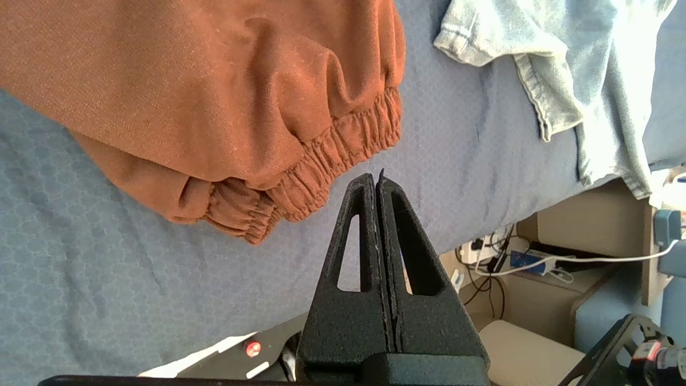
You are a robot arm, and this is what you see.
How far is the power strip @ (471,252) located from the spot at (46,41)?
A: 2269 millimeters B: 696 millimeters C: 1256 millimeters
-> C
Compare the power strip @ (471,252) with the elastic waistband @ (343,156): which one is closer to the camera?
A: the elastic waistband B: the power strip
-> A
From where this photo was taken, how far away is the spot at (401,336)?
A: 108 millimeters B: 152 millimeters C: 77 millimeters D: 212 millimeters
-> C
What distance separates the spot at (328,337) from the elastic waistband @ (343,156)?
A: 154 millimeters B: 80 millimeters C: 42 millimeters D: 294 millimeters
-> A
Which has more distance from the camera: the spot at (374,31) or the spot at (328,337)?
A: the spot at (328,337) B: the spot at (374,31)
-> B
